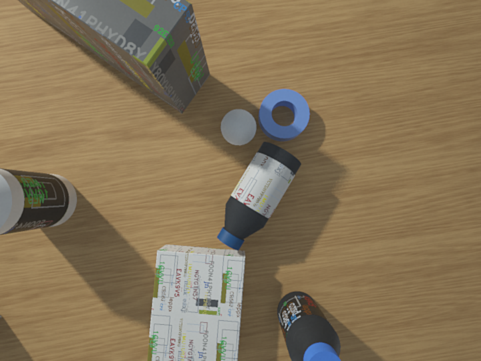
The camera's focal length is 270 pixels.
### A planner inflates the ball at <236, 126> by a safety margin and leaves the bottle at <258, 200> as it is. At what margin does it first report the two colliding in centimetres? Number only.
1.4

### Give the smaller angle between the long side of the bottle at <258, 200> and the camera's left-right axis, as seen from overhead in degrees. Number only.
59

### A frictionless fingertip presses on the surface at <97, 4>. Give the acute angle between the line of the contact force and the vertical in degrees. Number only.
0

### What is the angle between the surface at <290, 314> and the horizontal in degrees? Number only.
90

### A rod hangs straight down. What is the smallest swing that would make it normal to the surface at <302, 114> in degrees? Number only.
0

